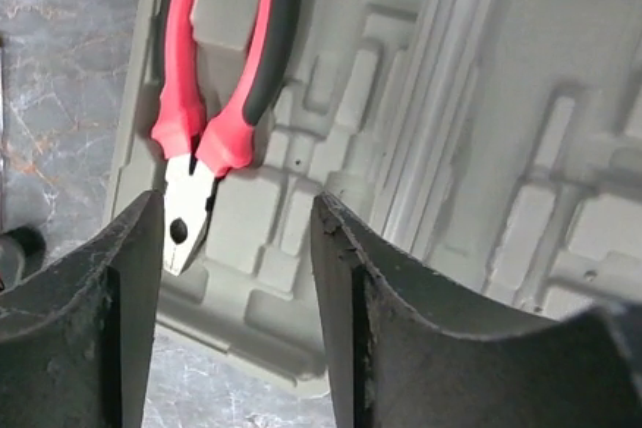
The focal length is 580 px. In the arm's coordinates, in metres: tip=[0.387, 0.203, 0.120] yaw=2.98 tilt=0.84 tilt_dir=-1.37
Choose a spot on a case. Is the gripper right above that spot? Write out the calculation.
Case: pixel (504, 116)
Where the gripper would land: (321, 154)
Error right in the image ≈ 0.069 m
Error up in the image ≈ 0.015 m
Image right, in the arm's axes = (cos(yaw), sin(yaw)) = (cos(2.98), sin(2.98)) = (-0.987, 0.161)
Image up, in the arm's axes = (-sin(yaw), cos(yaw)) = (-0.161, -0.987)
Move = error right × image right + error up × image up = 0.069 × (-0.987, 0.161) + 0.015 × (-0.161, -0.987) = (-0.071, -0.004) m
New position = tip + move = (0.387, 0.203) + (-0.071, -0.004) = (0.316, 0.199) m
Length of the move = √((-0.071)² + (-0.004)²) = 0.071 m
Lined up (within 0.02 m)? 0.071 ≥ 0.02, so no
